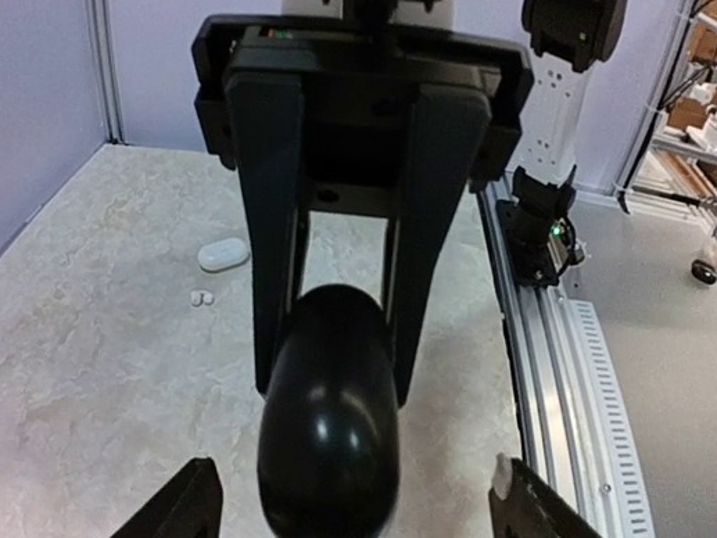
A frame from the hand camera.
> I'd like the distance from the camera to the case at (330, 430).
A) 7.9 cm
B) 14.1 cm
A
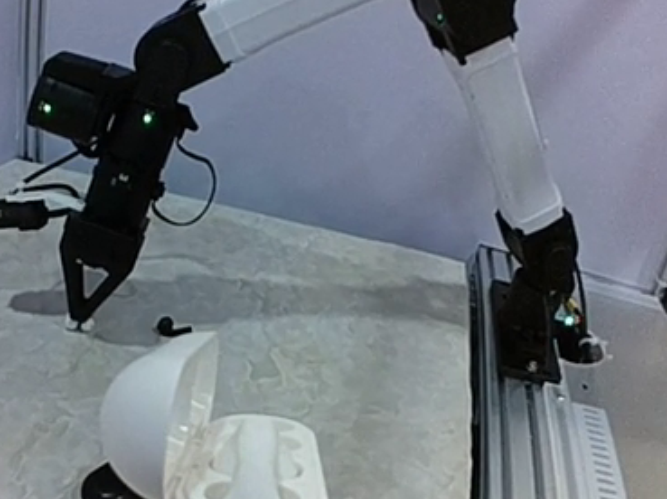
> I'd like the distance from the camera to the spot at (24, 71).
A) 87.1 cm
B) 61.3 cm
A
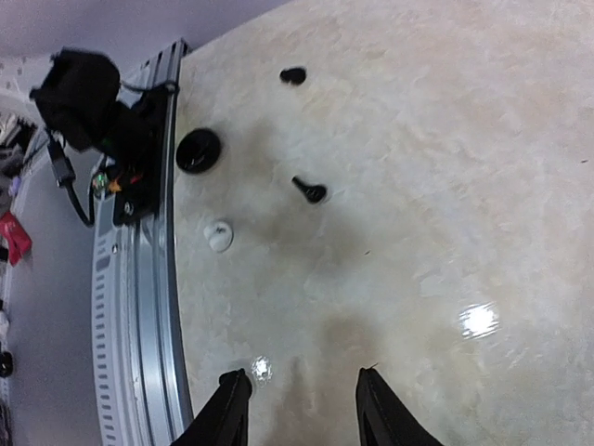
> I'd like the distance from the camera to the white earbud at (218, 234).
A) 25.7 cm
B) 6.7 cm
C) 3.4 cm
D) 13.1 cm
A
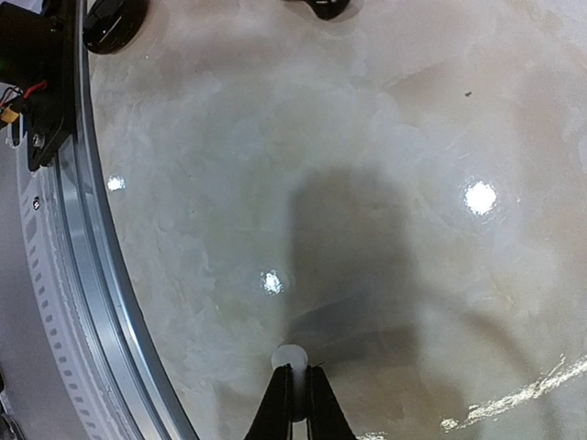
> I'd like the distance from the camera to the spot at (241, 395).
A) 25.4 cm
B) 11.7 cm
B
